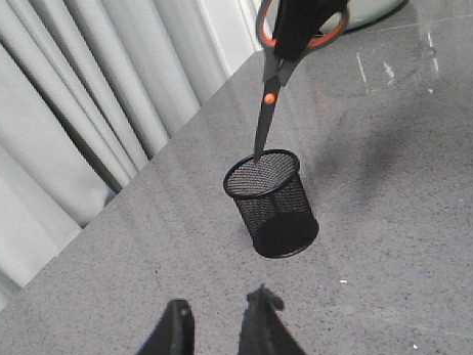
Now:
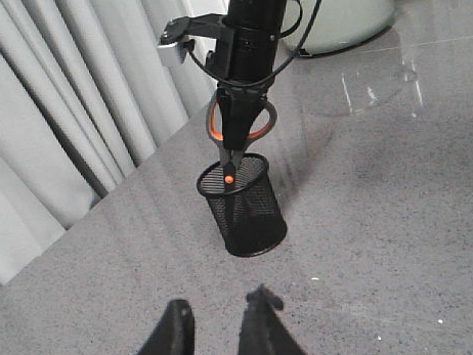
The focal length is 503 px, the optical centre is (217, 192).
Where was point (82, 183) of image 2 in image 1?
[95, 179]
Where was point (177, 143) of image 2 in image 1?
[190, 133]
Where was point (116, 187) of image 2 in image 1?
[130, 182]
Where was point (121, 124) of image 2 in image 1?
[132, 115]
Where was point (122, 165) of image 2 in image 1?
[135, 158]
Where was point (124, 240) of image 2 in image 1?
[142, 239]
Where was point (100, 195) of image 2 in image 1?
[115, 191]
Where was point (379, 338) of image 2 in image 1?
[415, 346]
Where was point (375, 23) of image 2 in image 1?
out of view
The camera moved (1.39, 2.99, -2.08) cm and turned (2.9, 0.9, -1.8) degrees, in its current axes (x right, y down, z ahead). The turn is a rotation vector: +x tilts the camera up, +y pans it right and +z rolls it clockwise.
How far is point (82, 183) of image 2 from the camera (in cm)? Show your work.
In image 1: (95, 179)
Lens distortion: small
Without the rotation = (95, 179) rotated by (-2.9, -0.9, 1.8) degrees = (87, 200)
Parallax in y = 200 - 183 = 17 px
Pixels from centre = 200 - 192 = 8 px
Depth = (focal length · move down - pixels from centre · move ahead) / parallax = (503 · 2.99 - 8 · (-2.08)) / 17 = (1503.97 - (-16.64)) / 17 = 1520.61 / 17 = 89.4 cm
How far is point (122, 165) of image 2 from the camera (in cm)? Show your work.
In image 1: (135, 158)
Lens distortion: small
Without the rotation = (135, 158) rotated by (-2.9, -0.9, 1.8) degrees = (128, 181)
Parallax in y = 181 - 165 = 16 px
Pixels from centre = 181 - 192 = -11 px
Depth = (focal length · move down - pixels from centre · move ahead) / parallax = (503 · 2.99 - (-11) · (-2.08)) / 16 = (1503.97 - 22.88) / 16 = 1481.09 / 16 = 92.6 cm
